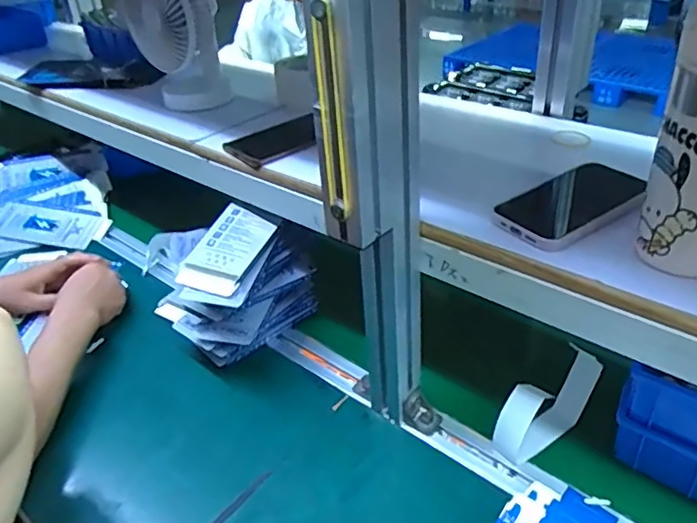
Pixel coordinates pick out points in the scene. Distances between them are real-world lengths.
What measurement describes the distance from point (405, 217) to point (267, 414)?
12.06 inches

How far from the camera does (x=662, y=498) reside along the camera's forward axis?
21.62 inches

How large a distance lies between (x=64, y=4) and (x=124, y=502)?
1212 mm

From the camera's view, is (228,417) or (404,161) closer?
(404,161)

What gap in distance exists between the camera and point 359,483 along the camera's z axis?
56.6 cm

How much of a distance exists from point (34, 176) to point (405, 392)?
2.723 feet

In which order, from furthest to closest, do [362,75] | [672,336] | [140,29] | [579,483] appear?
[140,29] > [579,483] > [672,336] > [362,75]

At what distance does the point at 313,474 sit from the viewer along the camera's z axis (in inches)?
22.78

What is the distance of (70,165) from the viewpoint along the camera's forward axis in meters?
1.098

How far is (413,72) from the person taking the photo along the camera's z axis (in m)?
0.418

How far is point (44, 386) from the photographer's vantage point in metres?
0.660

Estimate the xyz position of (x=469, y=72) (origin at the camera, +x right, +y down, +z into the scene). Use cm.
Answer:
(22.6, -35.6, 102.4)

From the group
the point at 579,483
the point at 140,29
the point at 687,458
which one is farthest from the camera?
the point at 140,29

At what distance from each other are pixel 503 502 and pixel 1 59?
1235mm

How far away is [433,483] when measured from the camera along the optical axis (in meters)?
0.549

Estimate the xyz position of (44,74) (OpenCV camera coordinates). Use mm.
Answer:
(-502, -310, 923)

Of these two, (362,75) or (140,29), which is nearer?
(362,75)

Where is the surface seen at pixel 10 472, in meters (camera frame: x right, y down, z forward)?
(-0.141, 0.088, 0.247)

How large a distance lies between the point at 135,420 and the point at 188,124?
44.2 centimetres

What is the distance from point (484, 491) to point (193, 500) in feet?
0.915

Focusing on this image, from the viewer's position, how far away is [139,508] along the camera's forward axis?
22.20 inches

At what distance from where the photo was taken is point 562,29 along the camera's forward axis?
0.626 meters

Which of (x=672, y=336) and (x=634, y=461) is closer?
(x=672, y=336)
